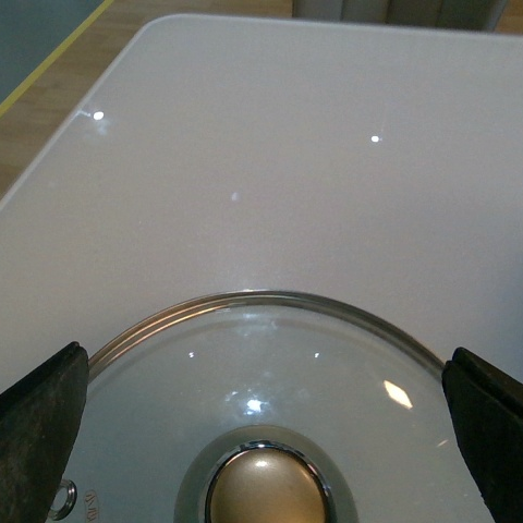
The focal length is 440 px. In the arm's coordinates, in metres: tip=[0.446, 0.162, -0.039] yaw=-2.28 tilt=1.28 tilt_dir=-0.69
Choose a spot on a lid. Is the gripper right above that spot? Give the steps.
Lid: at (258, 360)
Going straight down, the gripper lands at: (258, 442)
Error right in the image: about 0.006 m
Error up in the image: about 0.075 m
Image right, in the arm's axes = (cos(yaw), sin(yaw)) = (cos(-2.28), sin(-2.28)) = (-0.651, -0.759)
Image up, in the arm's axes = (-sin(yaw), cos(yaw)) = (0.759, -0.651)
Move = error right * image right + error up * image up = 0.006 * (-0.651, -0.759) + 0.075 * (0.759, -0.651) = (0.053, -0.053) m
Target = tip + move = (0.446, 0.162) + (0.053, -0.053) = (0.499, 0.109) m
Length of the move = sqrt(0.053^2 + (-0.053)^2) = 0.075 m
Lined up (within 0.02 m)? 0.075 >= 0.02, so no
